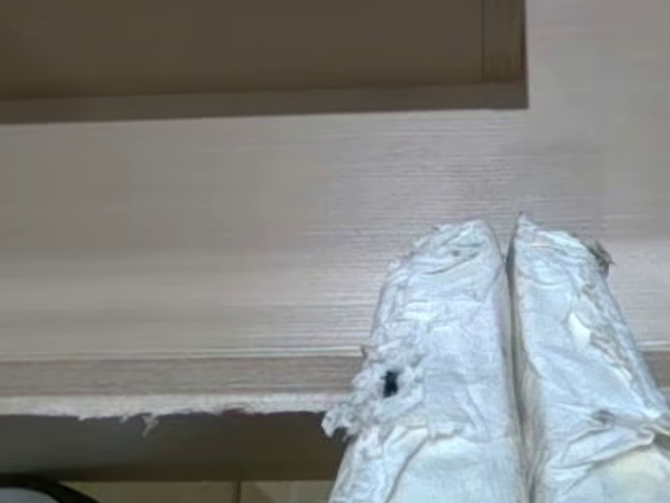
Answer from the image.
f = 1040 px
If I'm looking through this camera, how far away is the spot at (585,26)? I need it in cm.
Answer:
55.0 centimetres
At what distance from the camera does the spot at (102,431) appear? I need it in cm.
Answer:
33.5 centimetres
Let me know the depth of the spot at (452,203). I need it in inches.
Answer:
21.0 inches
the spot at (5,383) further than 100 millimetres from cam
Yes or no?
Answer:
Yes
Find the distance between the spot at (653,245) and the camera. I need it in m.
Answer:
0.511 metres
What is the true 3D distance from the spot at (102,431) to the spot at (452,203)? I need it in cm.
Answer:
25.3 centimetres
